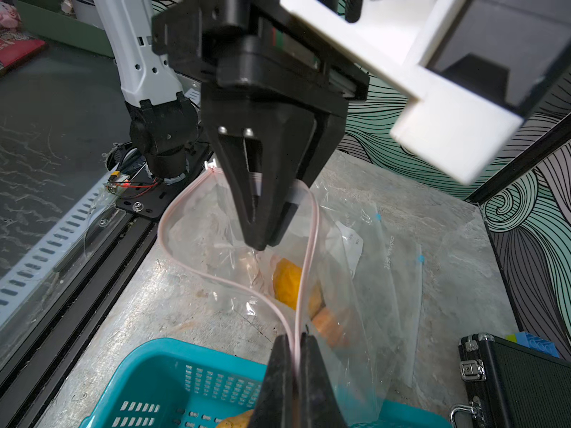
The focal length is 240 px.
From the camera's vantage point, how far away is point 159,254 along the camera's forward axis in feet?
1.274

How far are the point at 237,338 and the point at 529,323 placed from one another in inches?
23.84

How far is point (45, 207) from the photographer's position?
385mm

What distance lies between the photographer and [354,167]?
62.8cm

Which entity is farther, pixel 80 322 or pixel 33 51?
pixel 33 51

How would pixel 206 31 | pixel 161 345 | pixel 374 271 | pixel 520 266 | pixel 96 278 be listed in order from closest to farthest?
pixel 206 31
pixel 161 345
pixel 96 278
pixel 374 271
pixel 520 266

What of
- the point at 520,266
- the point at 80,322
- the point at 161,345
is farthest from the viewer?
the point at 520,266

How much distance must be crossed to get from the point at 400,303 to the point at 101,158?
60.1 centimetres

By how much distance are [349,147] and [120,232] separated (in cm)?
58.6

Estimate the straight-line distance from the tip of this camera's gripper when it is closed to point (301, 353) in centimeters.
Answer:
1.4

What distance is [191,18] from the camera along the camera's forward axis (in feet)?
0.290

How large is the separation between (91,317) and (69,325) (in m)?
0.021

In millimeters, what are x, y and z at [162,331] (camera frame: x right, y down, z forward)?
(-164, 147, 334)

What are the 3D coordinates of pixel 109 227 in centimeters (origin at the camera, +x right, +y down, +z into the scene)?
(-27.2, 1.9, 39.1)

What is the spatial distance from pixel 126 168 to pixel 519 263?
87.3cm

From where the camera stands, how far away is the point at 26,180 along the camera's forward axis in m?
0.400

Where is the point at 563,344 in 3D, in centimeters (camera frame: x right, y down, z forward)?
(52.6, 23.0, 42.5)

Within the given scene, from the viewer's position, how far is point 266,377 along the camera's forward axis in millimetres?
73

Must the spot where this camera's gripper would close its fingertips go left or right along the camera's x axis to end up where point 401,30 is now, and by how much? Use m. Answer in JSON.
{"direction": "right", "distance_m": 0.030}

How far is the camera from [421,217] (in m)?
0.586

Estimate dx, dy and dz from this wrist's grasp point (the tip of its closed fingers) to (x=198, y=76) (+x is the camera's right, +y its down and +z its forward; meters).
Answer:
(-0.044, -0.107, 0.013)

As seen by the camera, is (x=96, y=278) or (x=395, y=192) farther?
(x=395, y=192)

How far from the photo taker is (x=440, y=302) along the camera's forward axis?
0.464 metres

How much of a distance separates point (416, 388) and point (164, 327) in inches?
15.19

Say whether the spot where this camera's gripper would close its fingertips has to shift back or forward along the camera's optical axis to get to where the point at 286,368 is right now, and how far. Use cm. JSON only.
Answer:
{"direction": "back", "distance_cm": 2.0}

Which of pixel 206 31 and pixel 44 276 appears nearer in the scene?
pixel 206 31

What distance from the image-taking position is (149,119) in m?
0.343
